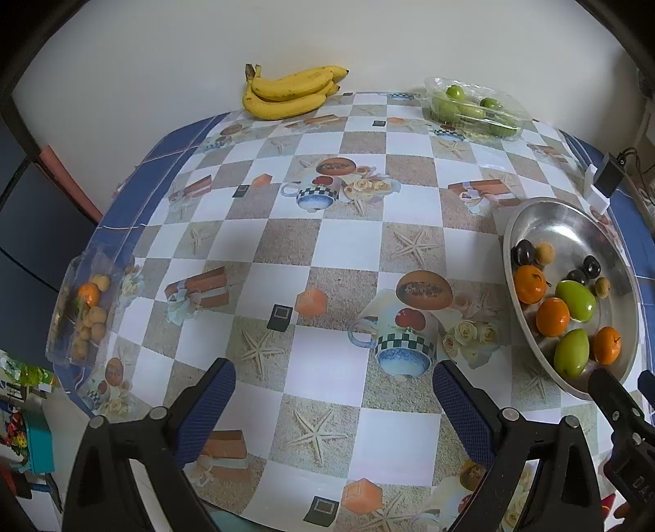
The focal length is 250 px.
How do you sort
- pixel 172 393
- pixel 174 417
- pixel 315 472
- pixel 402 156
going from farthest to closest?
1. pixel 402 156
2. pixel 172 393
3. pixel 315 472
4. pixel 174 417

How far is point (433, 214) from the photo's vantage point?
0.25m

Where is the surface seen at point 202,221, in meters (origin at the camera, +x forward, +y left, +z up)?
(0.308, 0.181, 0.093)

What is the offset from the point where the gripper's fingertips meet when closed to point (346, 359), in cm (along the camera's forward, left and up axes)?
(7.3, -1.2, -2.5)

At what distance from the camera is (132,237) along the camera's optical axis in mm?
334

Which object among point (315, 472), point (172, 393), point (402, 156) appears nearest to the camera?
point (315, 472)

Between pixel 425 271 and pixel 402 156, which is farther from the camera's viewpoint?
pixel 402 156

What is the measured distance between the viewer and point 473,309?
204 millimetres

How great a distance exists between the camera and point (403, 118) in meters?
0.35

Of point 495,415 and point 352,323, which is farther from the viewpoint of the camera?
point 352,323

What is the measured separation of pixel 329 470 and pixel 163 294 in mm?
272

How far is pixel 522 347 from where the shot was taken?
17.9 centimetres

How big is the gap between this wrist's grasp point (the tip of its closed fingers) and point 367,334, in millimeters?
84

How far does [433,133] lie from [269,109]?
0.30 m

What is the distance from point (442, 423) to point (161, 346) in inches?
11.63

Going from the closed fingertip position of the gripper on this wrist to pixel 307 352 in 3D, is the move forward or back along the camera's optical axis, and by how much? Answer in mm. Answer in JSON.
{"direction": "forward", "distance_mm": 80}

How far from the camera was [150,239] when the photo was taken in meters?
0.32

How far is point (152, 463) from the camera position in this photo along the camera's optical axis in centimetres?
4.1

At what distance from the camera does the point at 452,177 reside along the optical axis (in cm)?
27.2

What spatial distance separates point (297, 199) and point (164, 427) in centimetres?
28.1

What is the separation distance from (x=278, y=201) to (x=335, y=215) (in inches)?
3.11

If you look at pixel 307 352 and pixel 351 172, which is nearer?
pixel 307 352

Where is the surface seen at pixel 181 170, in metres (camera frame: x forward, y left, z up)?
(0.389, 0.295, 0.232)

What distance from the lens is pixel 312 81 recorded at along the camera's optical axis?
352mm

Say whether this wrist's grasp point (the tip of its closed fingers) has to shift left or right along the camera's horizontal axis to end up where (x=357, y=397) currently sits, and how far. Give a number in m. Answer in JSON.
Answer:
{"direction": "right", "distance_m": 0.021}

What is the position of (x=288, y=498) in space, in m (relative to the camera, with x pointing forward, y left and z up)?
(0.153, 0.036, -0.175)

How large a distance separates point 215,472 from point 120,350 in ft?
0.70
